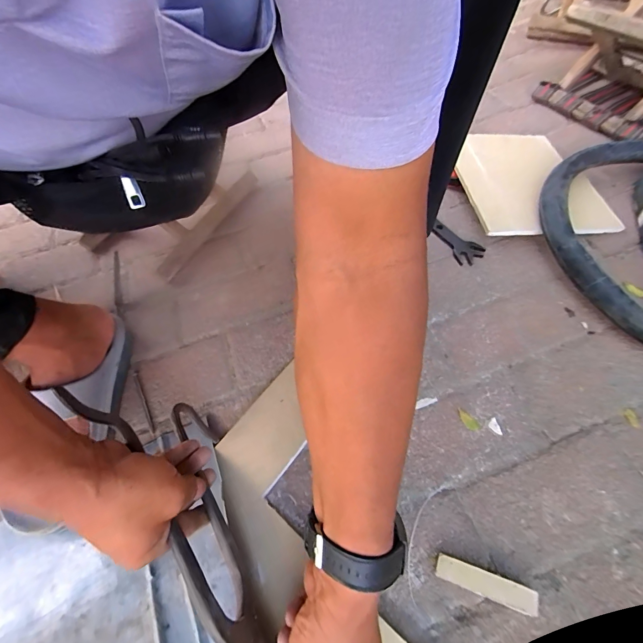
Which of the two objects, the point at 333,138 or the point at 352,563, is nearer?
the point at 333,138

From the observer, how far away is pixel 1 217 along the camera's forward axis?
69.1 cm

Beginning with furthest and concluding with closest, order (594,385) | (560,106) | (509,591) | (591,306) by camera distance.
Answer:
(560,106) > (591,306) > (594,385) > (509,591)

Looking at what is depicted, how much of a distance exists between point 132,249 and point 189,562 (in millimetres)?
524

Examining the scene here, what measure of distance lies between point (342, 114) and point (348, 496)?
0.222m

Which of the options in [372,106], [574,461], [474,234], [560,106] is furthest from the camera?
[560,106]

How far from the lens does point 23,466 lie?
0.681 feet

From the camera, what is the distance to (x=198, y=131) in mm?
217

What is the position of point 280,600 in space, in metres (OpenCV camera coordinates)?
(-0.040, 0.275, 0.337)

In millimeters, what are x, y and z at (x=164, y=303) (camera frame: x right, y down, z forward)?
(-259, -30, 564)

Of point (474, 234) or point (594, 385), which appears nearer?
point (594, 385)

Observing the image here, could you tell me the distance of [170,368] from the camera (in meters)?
0.494

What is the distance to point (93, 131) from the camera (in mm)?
232

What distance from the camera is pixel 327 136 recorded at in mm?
154

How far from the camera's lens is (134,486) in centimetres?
24.5

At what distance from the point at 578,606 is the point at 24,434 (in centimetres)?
49.6

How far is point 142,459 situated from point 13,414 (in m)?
0.087

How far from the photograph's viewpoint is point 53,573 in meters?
0.363

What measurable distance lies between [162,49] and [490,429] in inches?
18.25

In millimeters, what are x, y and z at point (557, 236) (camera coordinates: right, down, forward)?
(352, -126, 509)

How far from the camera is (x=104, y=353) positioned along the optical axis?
46.2 centimetres

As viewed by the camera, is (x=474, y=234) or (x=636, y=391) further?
(x=474, y=234)

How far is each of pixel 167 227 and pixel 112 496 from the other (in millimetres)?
454
